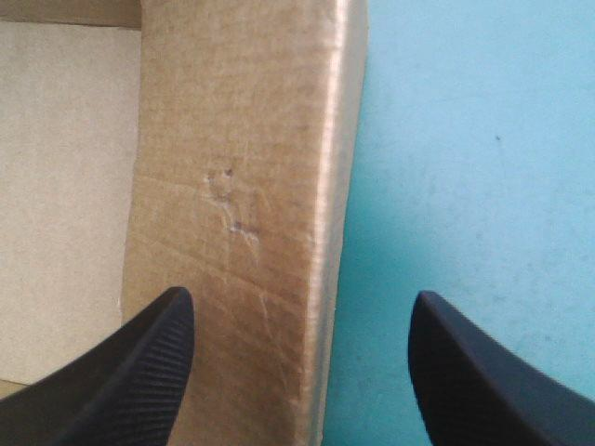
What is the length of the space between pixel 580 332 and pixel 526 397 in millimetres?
154

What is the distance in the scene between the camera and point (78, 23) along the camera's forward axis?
0.740 feet

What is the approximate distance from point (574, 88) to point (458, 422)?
163 millimetres

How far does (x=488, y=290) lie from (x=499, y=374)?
133mm

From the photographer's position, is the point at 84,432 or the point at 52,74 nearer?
the point at 84,432

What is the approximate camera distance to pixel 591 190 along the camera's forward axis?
19.6 centimetres

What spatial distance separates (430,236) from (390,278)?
0.087 feet

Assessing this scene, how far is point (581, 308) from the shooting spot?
199mm

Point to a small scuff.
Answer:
[232, 208]

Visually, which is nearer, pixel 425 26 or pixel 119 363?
pixel 119 363

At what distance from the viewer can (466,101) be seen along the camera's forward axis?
0.202 m

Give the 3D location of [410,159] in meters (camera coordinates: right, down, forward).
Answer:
(0.051, -0.019, 0.206)

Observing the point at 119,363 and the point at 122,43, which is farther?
the point at 122,43

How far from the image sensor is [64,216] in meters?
0.230

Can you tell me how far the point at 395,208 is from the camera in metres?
0.208

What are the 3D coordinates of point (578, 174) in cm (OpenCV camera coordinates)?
(12.0, -1.2, 19.7)

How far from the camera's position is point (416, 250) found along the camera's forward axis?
0.208 meters

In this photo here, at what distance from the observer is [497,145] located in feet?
0.659
